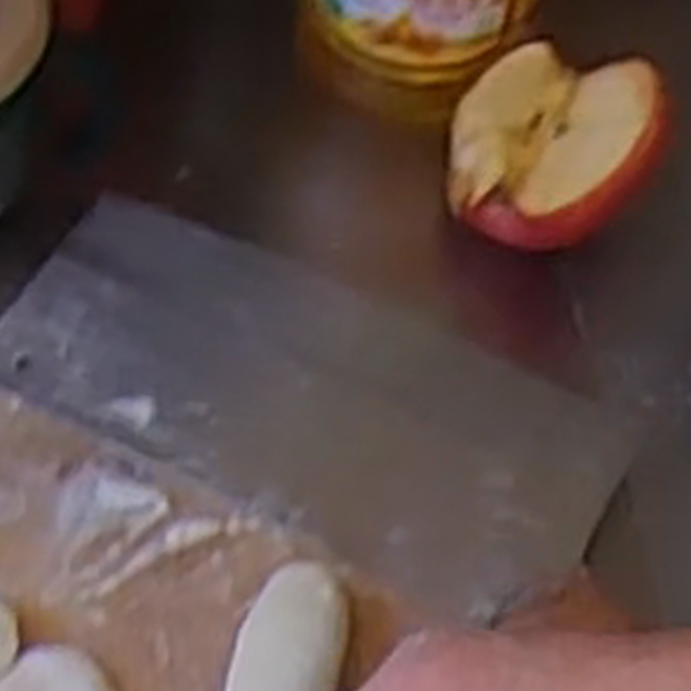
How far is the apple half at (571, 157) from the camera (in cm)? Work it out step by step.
Endpoints: (446, 146), (662, 145)
Physical size ≈ 7.5 cm
Size in pixels = sqrt((662 - 446)^2 + (146 - 145)^2) = 216 px
Focal length ≈ 1690 px
Depth = focal length * physical size / size in pixels = 1690 * 7.5 / 216 = 58.7 cm
